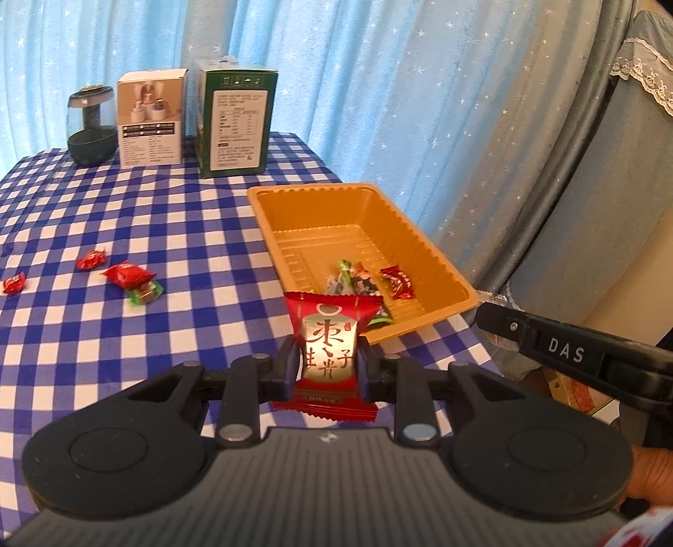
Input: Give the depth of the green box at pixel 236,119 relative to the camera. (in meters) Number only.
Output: 0.485
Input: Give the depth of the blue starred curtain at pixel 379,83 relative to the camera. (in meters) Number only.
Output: 0.768
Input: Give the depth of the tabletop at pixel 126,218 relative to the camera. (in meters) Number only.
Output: 0.407
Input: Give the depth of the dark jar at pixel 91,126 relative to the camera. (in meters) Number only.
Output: 0.474
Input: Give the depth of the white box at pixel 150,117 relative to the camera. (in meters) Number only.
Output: 0.478
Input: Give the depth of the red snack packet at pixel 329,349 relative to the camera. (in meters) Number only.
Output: 0.133
